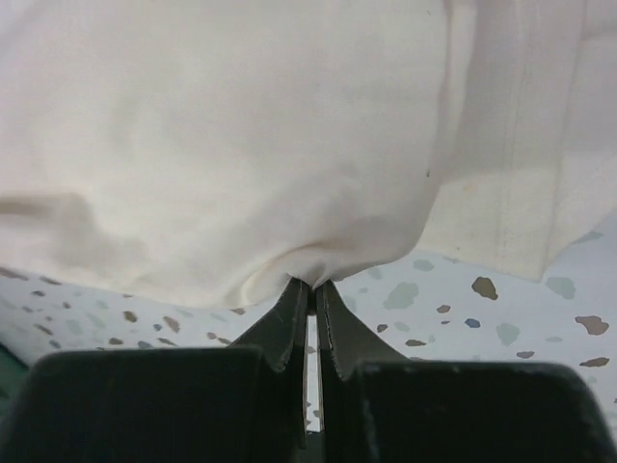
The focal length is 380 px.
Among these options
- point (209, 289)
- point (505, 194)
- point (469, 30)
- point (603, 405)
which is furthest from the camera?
point (603, 405)

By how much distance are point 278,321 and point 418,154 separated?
0.092 meters

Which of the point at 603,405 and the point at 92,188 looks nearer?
the point at 92,188

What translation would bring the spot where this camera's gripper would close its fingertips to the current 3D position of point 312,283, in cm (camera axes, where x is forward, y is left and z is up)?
(-1.6, 0.0, 0.2)

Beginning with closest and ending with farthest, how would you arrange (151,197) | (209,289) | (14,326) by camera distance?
(151,197)
(209,289)
(14,326)

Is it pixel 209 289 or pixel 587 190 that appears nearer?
pixel 587 190

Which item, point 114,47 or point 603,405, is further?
point 603,405

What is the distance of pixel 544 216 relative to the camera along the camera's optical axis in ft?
0.539

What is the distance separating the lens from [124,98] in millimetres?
159

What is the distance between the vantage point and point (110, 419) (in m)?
0.030

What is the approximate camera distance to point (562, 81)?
0.133 meters

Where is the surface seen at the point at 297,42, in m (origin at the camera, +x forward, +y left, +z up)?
(0.135, 0.007, 0.069)

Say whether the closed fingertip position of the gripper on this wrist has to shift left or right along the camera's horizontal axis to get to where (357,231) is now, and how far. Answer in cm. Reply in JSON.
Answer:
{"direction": "right", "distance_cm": 1.9}

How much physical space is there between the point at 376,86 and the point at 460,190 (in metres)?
0.063

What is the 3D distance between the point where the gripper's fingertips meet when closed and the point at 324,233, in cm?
3.1

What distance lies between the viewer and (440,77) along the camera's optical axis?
0.132m

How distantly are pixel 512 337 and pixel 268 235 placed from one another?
0.159m

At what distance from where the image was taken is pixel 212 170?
0.173 m

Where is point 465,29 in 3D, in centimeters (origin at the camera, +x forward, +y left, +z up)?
(12.2, -4.8, 6.8)

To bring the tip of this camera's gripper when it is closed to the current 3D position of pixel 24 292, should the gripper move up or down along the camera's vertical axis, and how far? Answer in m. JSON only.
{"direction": "down", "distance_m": 0.030}

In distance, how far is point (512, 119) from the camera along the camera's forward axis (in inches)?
5.67

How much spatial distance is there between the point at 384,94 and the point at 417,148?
0.025 metres

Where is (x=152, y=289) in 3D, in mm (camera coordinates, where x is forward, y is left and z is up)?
(224, 97, -31)

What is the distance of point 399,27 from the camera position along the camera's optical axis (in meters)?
0.125

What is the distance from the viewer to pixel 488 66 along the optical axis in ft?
0.437

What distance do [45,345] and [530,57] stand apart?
18.70 inches

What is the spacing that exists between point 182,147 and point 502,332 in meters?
0.205
